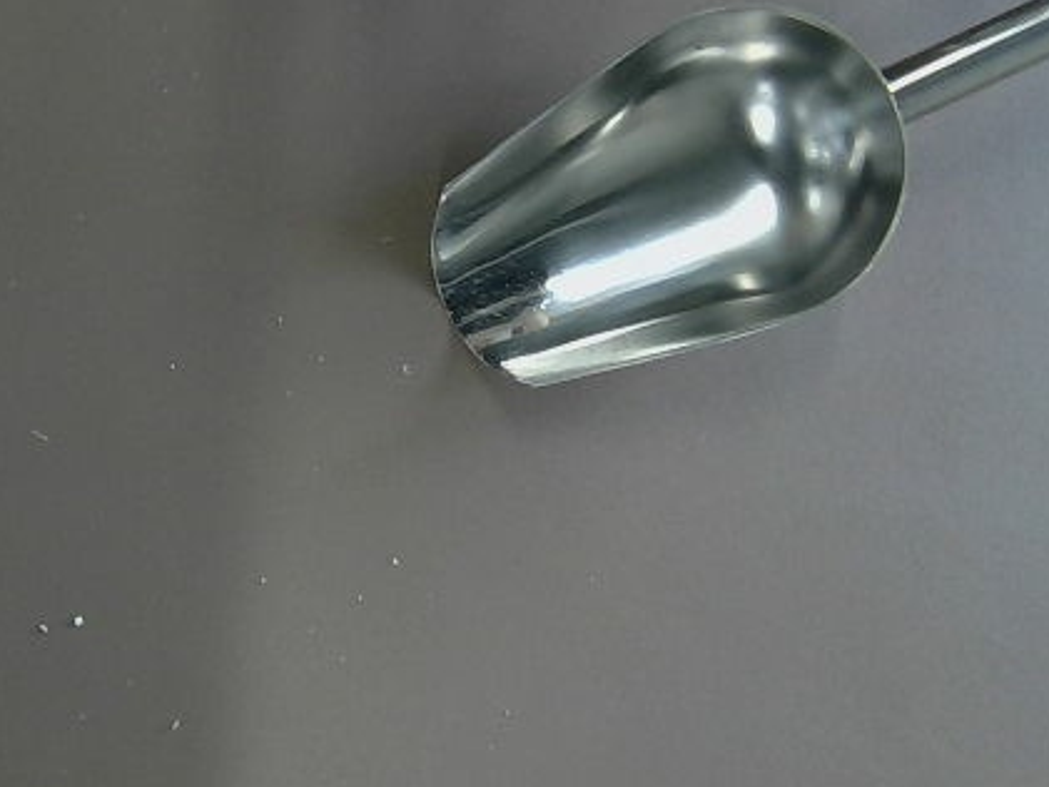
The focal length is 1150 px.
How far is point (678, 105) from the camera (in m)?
0.356
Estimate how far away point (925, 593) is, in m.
0.388
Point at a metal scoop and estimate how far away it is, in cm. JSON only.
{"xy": [711, 185], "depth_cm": 35.9}
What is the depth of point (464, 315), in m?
0.375
